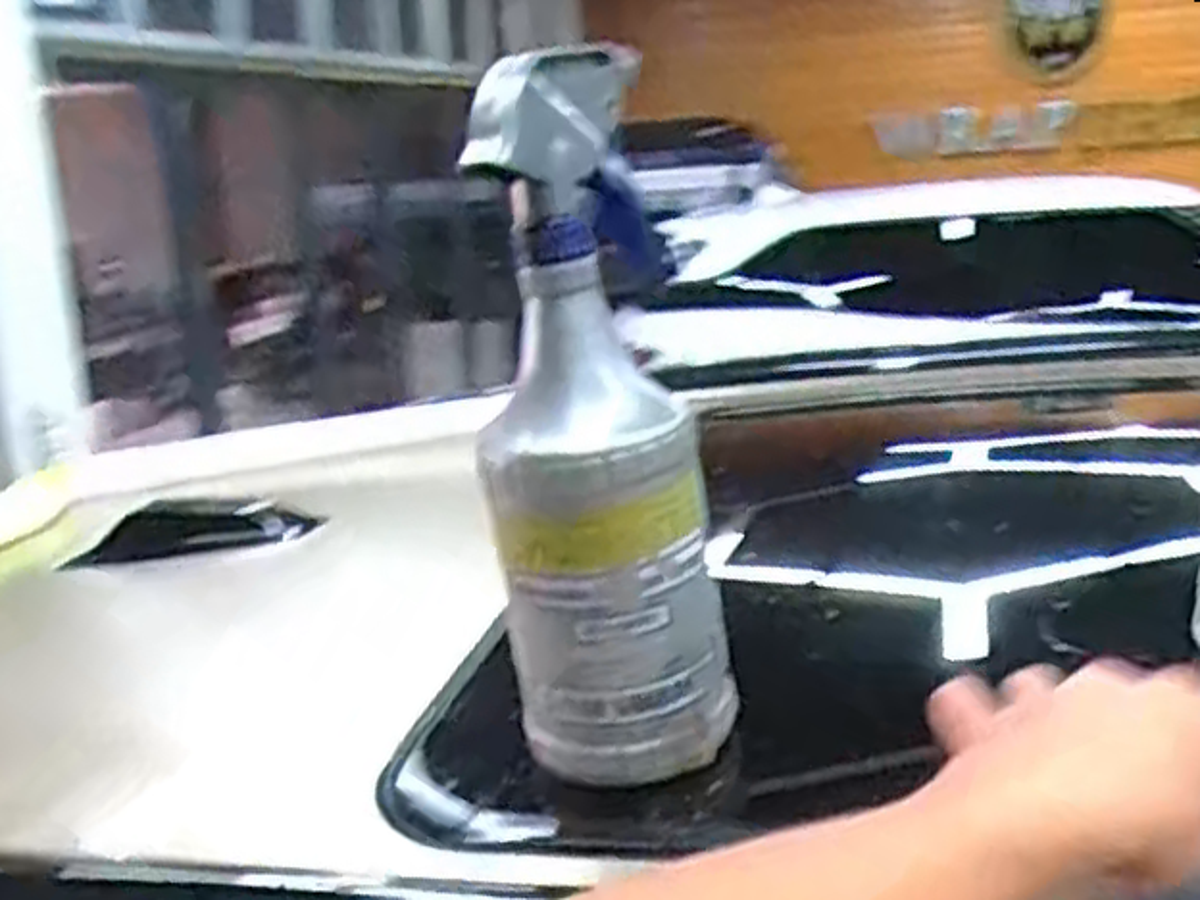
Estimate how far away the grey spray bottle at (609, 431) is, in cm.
50.9
